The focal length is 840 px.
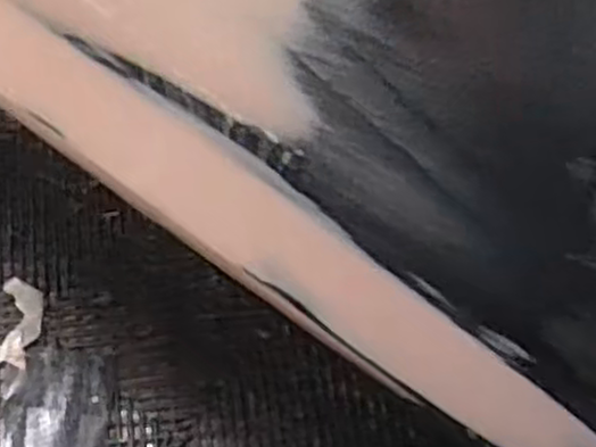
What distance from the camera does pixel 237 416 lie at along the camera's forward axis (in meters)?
0.902

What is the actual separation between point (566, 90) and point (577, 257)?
0.095 metres

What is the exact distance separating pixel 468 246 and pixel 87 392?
1.921 feet

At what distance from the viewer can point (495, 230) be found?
39.4cm

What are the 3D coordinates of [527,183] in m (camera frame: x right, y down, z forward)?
(0.092, -0.016, 0.355)

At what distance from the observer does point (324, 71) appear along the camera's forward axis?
0.378 m

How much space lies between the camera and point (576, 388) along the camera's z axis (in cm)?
47.6

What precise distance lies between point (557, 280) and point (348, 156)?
0.370ft

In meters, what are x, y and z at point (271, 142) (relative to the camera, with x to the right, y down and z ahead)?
(-0.015, -0.044, 0.464)

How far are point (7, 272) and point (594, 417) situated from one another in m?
0.669

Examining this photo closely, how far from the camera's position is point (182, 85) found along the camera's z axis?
47.4 centimetres

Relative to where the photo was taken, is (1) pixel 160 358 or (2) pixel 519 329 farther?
(1) pixel 160 358

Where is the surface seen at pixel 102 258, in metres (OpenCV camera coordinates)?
(-0.227, 0.041, 0.965)

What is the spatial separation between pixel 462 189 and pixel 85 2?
23.5 cm

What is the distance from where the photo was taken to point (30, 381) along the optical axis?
88.5cm

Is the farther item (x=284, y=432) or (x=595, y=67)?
(x=284, y=432)

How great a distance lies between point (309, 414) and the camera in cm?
91.5

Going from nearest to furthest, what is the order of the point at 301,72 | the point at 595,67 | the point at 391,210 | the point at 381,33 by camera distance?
the point at 595,67
the point at 381,33
the point at 301,72
the point at 391,210

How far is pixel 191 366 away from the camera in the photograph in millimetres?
919

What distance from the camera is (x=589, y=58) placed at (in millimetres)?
288

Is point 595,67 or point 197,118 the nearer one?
point 595,67

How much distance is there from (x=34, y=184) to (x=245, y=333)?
0.308 metres

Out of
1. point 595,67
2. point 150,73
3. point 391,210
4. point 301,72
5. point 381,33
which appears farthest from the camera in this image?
point 150,73
